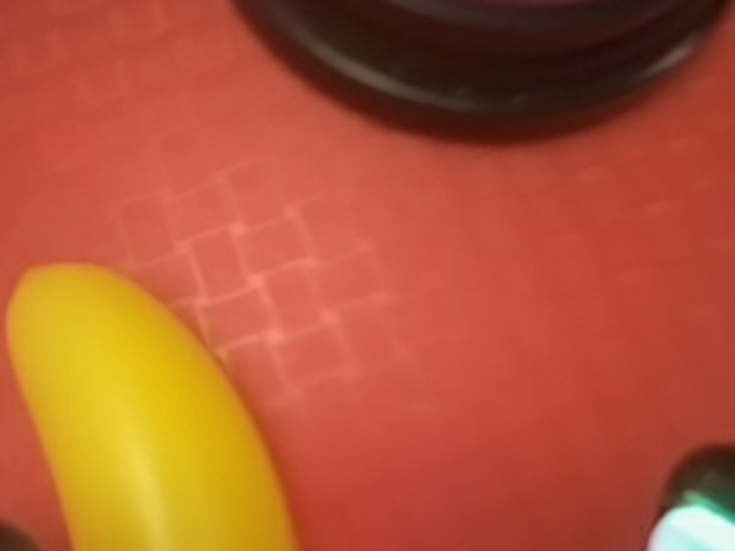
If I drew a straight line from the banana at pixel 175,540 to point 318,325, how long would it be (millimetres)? The segment joining the banana at pixel 175,540 and point 318,325 has a length of 37 mm.
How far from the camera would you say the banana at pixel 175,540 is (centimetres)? The depth of the banana at pixel 175,540 is 8.9 cm.
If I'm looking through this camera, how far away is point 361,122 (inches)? Point 361,122 appears at a camera distance of 4.7 in.
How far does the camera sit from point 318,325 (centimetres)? Point 318,325 lies at roughly 11.4 cm from the camera.
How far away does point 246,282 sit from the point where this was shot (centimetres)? From the viewpoint of this photo, point 246,282 is 11.4 cm away.
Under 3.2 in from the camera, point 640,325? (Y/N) N
